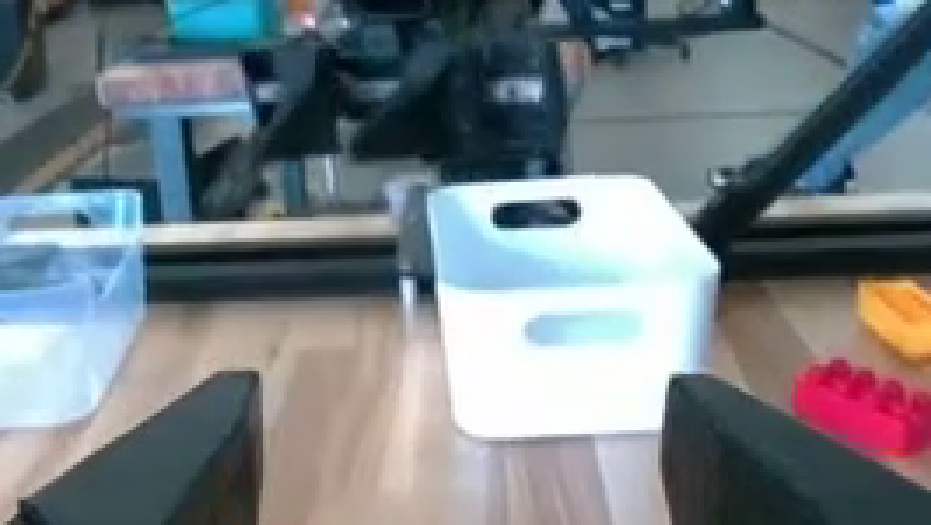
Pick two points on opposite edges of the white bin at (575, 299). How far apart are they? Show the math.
Actual size ≈ 13.2 cm
Edges: (439, 317), (714, 296)
Apparent size = √((714 - 439)² + (317 - 296)²) = 276 px
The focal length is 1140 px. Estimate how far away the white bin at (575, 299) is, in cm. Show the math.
Distance = focal length × actual size / apparent size = 1140 × 13.2 / 276 = 54.5 cm
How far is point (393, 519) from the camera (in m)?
0.505
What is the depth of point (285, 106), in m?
0.602
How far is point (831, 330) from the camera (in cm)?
66.9
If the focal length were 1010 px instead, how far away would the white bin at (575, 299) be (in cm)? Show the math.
Distance = focal length × actual size / apparent size = 1010 × 13.2 / 276 = 48.3 cm
